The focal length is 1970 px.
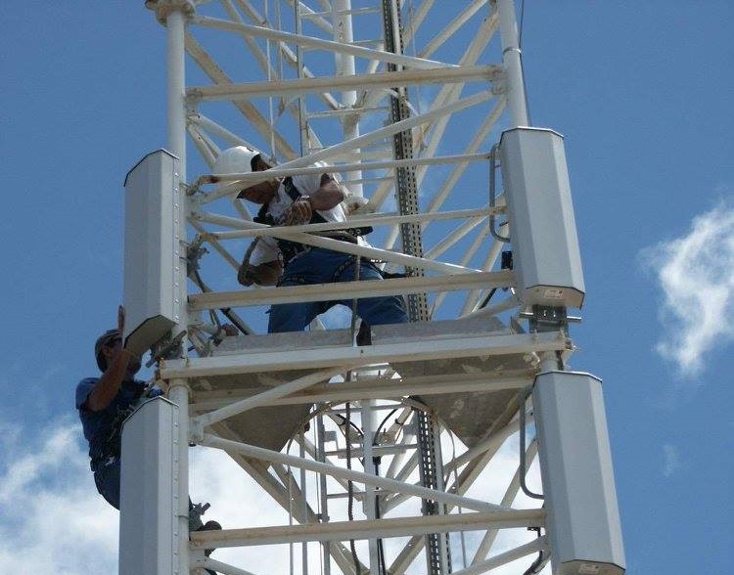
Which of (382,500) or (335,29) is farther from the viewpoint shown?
(335,29)

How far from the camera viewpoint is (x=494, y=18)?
20.7 meters

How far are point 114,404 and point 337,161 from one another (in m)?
5.75

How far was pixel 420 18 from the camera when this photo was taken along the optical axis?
875 inches

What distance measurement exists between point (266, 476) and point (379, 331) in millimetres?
2044

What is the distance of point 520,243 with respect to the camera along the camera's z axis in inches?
691

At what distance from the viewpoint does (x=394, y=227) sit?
2230 cm

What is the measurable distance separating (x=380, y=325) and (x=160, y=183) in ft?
7.99

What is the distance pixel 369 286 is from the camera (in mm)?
17938

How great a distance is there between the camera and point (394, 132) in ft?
63.7

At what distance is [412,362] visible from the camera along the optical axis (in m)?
18.2

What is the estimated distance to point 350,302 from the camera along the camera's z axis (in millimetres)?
19156

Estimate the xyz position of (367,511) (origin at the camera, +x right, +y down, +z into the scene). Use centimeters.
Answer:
(0, 213, 1872)

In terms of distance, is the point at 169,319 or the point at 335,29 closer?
the point at 169,319

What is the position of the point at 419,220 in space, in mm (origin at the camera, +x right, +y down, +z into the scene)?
(491, -629, 18531)

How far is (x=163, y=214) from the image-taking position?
17.9 metres

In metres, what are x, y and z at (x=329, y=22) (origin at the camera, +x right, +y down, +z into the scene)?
(-0.48, -3.38, 25.12)

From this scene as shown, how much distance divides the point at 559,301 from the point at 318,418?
3030 millimetres

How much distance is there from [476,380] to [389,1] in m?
6.18

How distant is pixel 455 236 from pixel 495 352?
3.92 m
